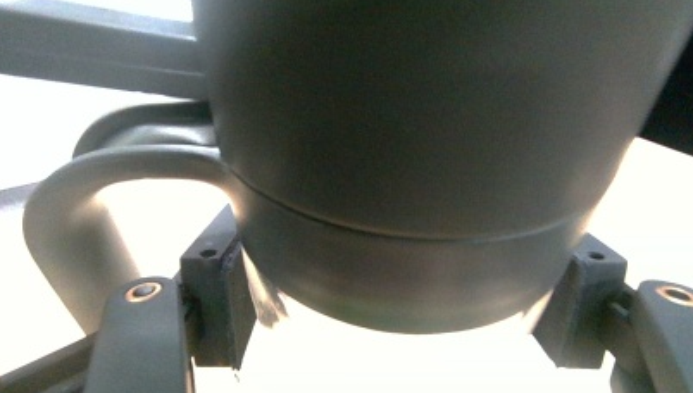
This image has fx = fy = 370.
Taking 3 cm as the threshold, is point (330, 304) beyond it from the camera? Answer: Yes
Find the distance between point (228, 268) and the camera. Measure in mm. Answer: I'd estimate 76 mm.
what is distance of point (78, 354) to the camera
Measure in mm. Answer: Close to 63 mm.
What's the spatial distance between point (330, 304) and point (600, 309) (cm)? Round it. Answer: Straight line: 6 cm.
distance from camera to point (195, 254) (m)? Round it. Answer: Its depth is about 0.08 m.
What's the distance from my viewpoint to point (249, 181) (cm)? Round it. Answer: Maybe 6 cm.
